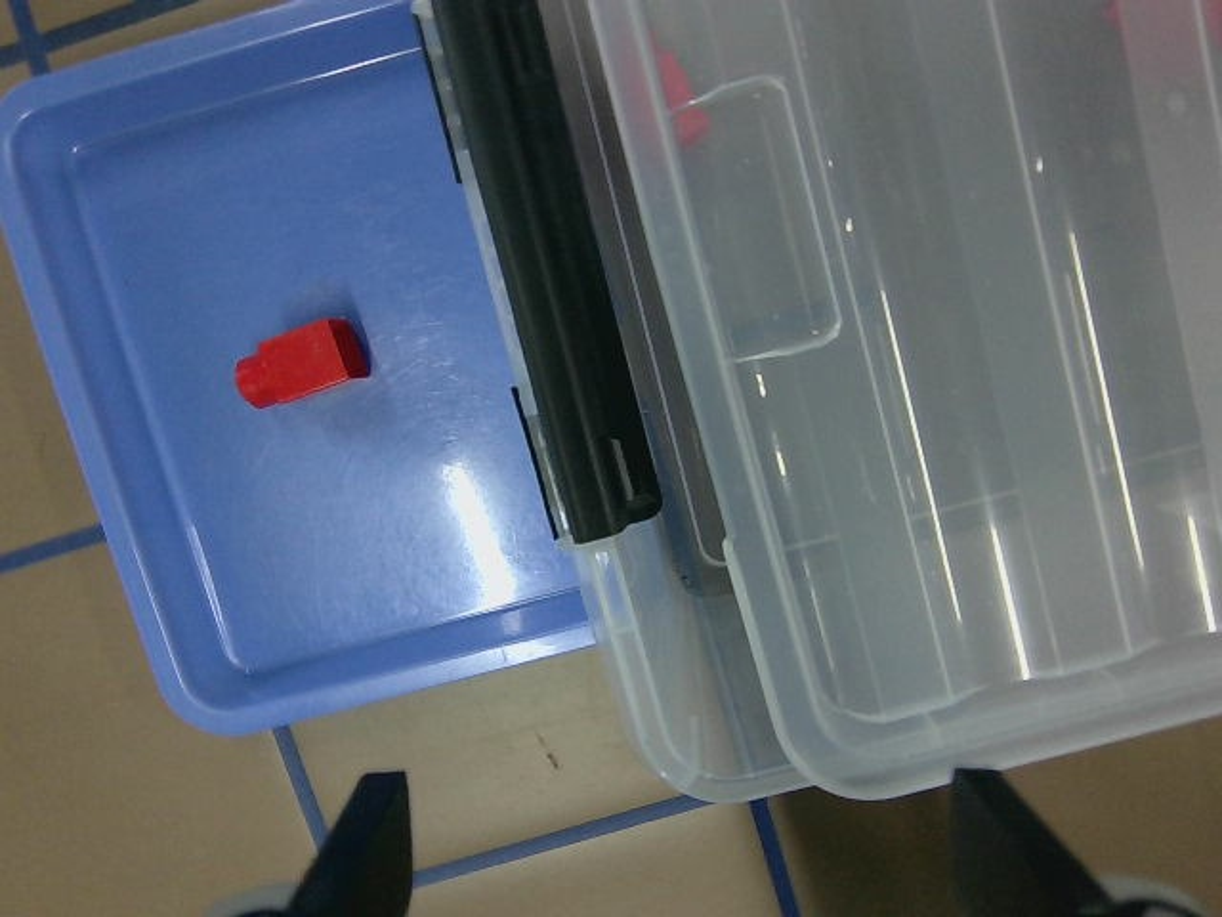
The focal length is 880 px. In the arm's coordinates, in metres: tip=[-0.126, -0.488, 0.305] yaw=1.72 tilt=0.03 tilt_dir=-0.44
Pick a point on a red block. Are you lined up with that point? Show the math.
Red block: at (312, 358)
Going straight down, the gripper lands at: (650, 494)
Offset right in the image ≈ -0.163 m
Offset up in the image ≈ 0.073 m
Image right, in the arm's axes = (cos(yaw), sin(yaw)) = (cos(1.72), sin(1.72)) = (-0.149, 0.989)
Image up, in the arm's axes = (-sin(yaw), cos(yaw)) = (-0.989, -0.149)
Move = offset right · image right + offset up · image up = -0.163 · (-0.149, 0.989) + 0.073 · (-0.989, -0.149) = (-0.048, -0.172) m
Target = tip + move = (-0.126, -0.488) + (-0.048, -0.172) = (-0.174, -0.660) m
Distance to move = √((-0.048)² + (-0.172)²) = 0.179 m
Lined up (within 0.02 m)? 0.179 ≥ 0.02, so no
